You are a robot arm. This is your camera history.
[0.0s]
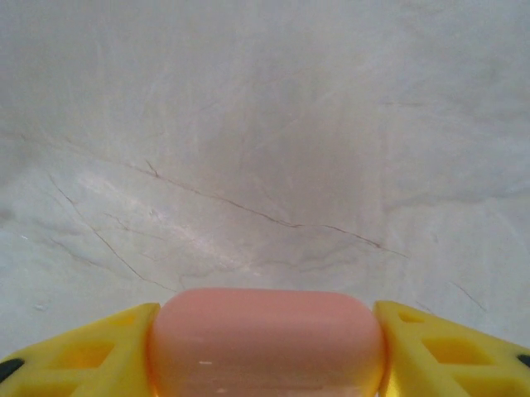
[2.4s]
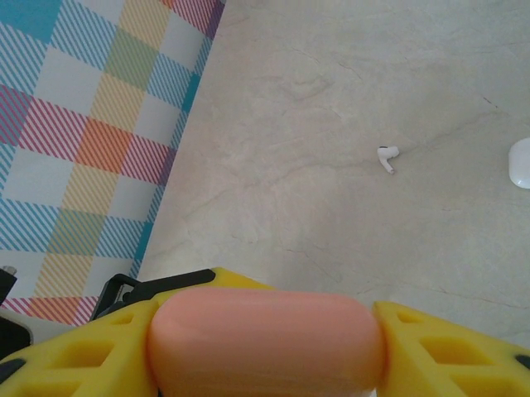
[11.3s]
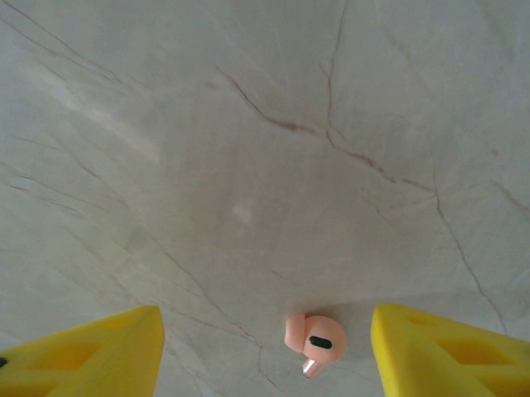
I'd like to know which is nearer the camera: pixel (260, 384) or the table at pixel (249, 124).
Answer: table at pixel (249, 124)
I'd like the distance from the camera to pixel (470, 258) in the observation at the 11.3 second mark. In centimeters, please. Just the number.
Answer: 10.3
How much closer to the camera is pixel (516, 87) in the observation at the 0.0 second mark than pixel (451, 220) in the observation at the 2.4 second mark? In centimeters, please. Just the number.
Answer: 20.6
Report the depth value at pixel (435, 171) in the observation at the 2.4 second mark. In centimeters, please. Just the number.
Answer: 33.8
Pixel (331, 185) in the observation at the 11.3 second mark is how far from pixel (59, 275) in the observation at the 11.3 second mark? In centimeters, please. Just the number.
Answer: 10.3
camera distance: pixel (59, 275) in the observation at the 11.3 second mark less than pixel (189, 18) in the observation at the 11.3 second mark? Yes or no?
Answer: no
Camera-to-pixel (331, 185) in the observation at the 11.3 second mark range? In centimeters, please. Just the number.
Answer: 9.4
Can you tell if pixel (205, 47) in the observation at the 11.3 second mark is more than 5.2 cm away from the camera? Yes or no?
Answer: yes
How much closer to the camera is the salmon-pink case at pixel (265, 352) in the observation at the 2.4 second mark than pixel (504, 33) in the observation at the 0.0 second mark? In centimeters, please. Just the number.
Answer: 4.0
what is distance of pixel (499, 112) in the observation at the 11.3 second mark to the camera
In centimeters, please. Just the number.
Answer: 8.1
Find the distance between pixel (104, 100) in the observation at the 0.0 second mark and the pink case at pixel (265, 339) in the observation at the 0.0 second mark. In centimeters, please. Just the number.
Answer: 10.2
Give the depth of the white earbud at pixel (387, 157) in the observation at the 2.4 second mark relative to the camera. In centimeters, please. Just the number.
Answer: 36.8
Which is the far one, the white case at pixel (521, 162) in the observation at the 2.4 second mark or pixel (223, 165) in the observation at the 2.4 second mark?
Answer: pixel (223, 165) in the observation at the 2.4 second mark
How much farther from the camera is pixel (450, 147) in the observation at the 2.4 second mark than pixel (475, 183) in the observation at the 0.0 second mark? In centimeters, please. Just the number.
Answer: 20.7
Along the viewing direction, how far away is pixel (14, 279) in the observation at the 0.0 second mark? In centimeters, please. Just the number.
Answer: 15.2
